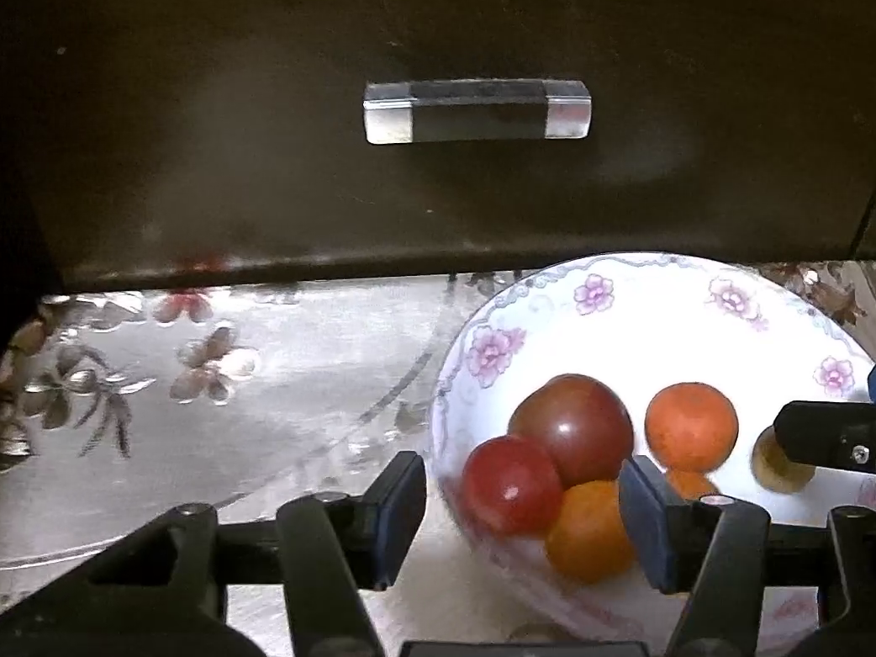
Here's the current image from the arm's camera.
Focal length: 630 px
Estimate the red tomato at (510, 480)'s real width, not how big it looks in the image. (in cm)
2.9cm
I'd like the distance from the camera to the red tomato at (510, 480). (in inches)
6.9in
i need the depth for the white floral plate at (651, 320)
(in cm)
27.8cm
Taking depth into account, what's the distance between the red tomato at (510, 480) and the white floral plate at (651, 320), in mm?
128mm
